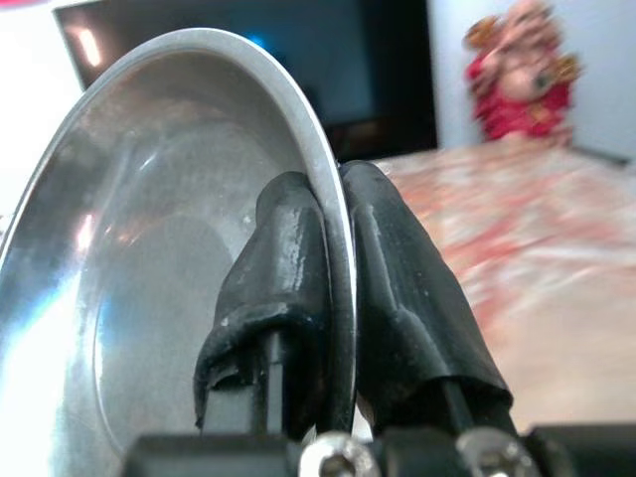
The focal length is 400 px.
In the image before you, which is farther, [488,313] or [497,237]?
[497,237]

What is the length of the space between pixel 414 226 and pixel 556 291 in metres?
0.322

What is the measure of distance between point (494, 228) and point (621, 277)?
0.147 metres

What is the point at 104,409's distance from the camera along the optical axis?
155 millimetres

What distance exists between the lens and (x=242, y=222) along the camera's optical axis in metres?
0.126

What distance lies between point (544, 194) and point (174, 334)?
542 mm

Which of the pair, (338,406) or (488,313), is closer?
(338,406)

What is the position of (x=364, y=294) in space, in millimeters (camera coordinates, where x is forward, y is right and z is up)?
(62, 7, -9)

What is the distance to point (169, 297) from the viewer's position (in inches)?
5.65

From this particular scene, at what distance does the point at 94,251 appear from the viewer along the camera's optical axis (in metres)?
0.179

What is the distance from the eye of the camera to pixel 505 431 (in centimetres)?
6.5

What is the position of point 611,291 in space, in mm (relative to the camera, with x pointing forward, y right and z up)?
(317, 235, -46)

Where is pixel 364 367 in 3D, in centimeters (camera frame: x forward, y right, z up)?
(6.3, 0.7, -2.1)

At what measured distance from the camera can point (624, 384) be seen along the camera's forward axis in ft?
0.754

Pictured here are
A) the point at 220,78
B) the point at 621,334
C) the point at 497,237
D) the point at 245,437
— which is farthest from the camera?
the point at 497,237

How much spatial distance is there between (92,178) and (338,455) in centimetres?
16.3

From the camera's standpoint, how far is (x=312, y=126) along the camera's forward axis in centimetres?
7.9

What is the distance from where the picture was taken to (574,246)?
39.1 centimetres

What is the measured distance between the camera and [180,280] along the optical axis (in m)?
0.141

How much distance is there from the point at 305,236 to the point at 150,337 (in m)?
0.108

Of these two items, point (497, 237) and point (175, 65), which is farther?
point (497, 237)

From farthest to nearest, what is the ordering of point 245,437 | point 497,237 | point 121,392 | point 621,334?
point 497,237 → point 621,334 → point 121,392 → point 245,437

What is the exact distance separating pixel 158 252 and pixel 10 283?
0.244 ft
